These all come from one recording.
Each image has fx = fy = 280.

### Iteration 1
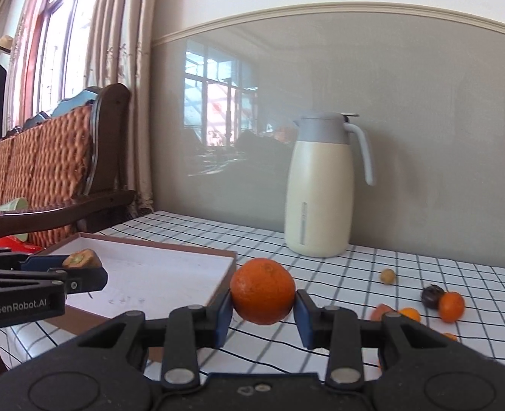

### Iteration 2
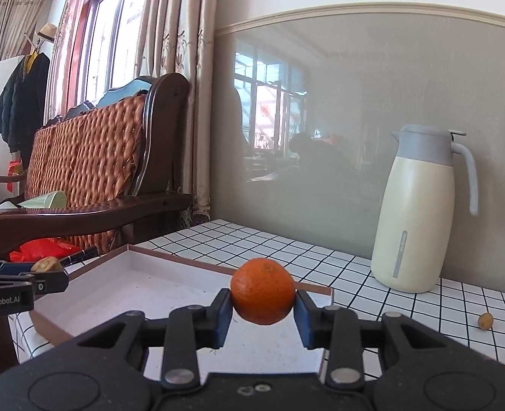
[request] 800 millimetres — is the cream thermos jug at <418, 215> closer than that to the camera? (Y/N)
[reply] Y
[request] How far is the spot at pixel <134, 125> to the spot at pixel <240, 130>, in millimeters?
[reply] I'd say 296 millimetres.
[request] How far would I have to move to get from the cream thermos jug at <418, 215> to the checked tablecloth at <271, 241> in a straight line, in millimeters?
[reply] It comes to 334 millimetres.
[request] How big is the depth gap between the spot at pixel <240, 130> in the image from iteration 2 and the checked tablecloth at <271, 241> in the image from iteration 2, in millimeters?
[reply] 122 millimetres.
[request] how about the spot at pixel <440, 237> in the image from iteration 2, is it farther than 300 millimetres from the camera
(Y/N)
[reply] Y
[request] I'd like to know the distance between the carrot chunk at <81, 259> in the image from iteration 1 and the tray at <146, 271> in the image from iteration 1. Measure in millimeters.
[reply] roughly 269 millimetres
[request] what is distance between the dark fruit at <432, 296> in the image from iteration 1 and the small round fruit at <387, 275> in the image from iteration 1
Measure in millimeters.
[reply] About 89 millimetres, straight-line.
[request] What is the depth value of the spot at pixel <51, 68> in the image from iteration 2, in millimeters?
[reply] I'd say 1576 millimetres.
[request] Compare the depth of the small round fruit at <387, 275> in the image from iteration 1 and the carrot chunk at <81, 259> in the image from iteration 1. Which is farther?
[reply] The small round fruit sits farther back.
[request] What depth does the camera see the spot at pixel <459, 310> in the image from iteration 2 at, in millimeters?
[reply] Somewhere near 343 millimetres.
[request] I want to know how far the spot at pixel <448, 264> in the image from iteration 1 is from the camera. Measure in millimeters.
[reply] Depth: 479 millimetres.
